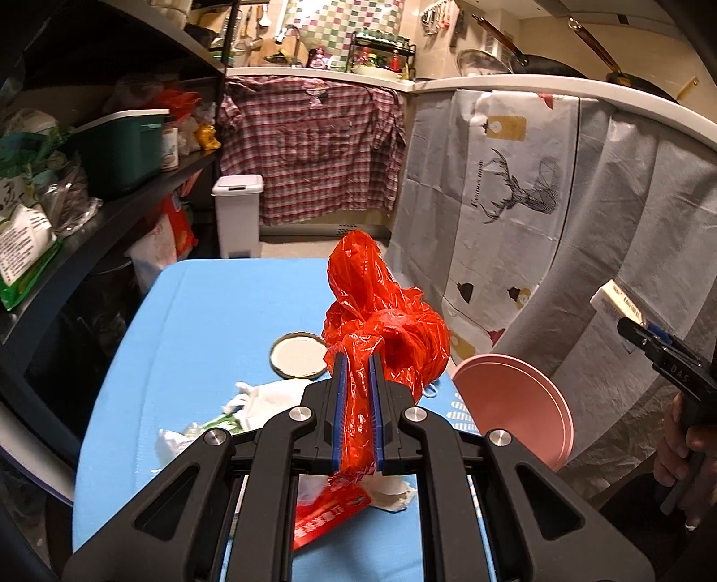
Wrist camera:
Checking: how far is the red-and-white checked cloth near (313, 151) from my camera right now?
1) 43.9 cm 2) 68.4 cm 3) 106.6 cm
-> 3) 106.6 cm
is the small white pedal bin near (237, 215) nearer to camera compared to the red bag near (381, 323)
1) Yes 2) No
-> 2) No
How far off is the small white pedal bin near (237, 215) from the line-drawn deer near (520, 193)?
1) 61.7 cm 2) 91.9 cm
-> 2) 91.9 cm
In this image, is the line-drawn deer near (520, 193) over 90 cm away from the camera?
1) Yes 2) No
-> 2) No
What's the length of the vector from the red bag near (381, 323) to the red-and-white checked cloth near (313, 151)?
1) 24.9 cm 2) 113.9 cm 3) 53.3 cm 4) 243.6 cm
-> 2) 113.9 cm
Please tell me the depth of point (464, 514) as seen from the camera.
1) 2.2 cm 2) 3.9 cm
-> 2) 3.9 cm
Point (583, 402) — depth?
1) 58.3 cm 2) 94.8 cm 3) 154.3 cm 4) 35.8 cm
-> 4) 35.8 cm
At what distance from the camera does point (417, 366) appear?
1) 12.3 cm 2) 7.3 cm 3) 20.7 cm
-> 1) 12.3 cm
